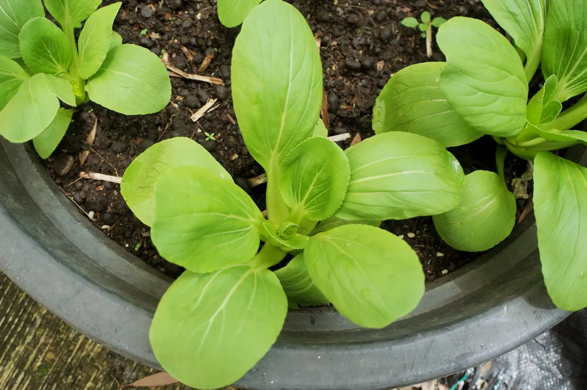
### If I'm looking through this camera, how far away is the young sprout at (425, 27)?
34.7 centimeters

